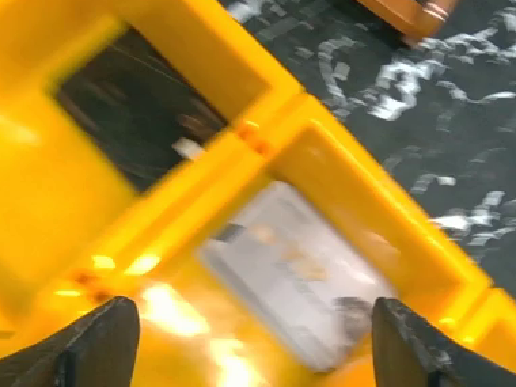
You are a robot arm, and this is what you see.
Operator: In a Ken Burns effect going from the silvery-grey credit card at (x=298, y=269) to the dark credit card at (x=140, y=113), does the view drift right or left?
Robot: left
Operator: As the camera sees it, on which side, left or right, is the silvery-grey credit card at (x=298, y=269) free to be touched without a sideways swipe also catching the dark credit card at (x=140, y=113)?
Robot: right
